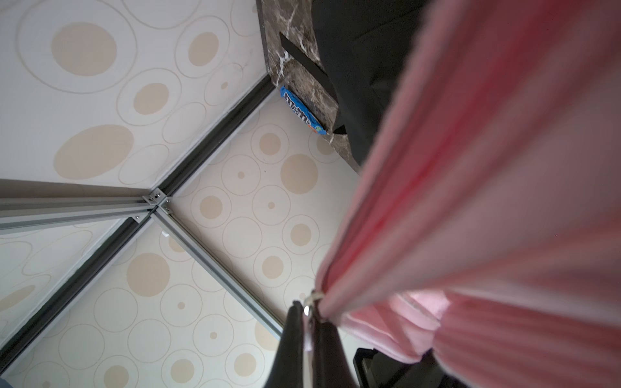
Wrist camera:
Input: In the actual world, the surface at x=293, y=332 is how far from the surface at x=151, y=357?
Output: approx. 692 mm
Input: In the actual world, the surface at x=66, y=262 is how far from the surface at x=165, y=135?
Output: approx. 334 mm
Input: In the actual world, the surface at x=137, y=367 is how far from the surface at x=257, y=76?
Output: approx. 737 mm
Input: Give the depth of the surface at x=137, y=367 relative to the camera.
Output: approx. 536 mm
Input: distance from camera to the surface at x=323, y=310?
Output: approx. 85 mm
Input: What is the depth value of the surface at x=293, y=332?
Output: approx. 75 mm
